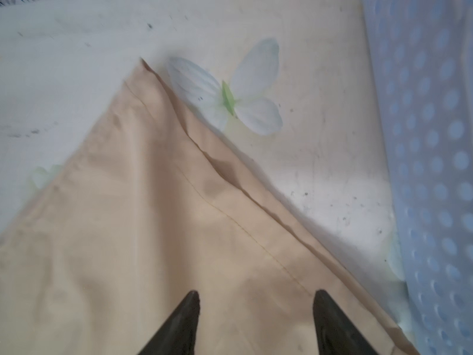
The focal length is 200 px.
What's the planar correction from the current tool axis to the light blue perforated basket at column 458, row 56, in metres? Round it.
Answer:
right: 0.09 m, up: 0.10 m
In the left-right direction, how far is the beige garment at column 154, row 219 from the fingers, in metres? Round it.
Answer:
left: 0.09 m
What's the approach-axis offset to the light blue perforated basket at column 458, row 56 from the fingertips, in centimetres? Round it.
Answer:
approx. 4 cm
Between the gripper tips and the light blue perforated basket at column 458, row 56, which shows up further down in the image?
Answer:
the gripper tips
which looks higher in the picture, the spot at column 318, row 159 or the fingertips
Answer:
the spot at column 318, row 159
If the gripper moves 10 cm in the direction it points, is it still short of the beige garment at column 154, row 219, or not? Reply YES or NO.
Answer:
NO
